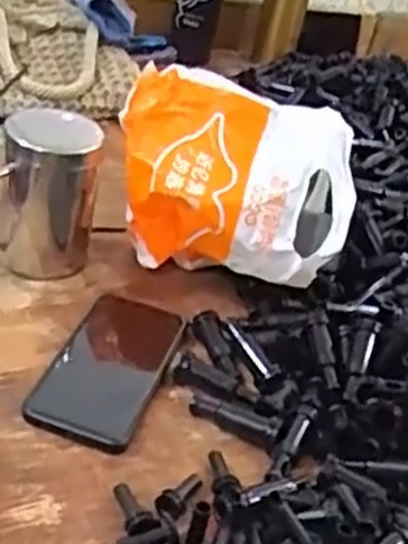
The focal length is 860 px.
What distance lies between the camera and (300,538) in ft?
1.66

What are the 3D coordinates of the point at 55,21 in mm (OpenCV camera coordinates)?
(-179, -301, 1019)

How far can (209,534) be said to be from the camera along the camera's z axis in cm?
51.1

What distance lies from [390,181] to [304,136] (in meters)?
0.22

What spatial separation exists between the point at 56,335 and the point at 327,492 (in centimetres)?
23.3

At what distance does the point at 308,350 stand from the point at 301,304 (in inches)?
2.80

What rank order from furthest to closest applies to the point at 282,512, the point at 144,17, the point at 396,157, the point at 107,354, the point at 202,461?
the point at 144,17
the point at 396,157
the point at 107,354
the point at 202,461
the point at 282,512

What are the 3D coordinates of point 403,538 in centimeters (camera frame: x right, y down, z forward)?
(12.0, 16.1, 52.7)

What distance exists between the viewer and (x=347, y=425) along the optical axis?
581mm

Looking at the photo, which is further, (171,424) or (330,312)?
(330,312)

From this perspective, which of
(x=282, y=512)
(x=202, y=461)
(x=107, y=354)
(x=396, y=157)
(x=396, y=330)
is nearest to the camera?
(x=282, y=512)

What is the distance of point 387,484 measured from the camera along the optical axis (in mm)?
561

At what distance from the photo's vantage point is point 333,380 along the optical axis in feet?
2.04

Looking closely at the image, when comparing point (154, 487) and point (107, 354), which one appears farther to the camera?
point (107, 354)

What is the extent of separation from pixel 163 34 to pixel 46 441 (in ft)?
2.52

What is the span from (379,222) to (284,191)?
0.18 meters

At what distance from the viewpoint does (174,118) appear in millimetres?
693

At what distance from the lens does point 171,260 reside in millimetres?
738

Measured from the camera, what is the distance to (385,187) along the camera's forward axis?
87.3cm

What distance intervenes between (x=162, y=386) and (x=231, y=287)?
15.8cm

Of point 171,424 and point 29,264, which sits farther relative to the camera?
point 29,264

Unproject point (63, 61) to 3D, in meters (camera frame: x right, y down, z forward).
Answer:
(-0.169, -0.251, 1.014)

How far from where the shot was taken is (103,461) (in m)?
0.55
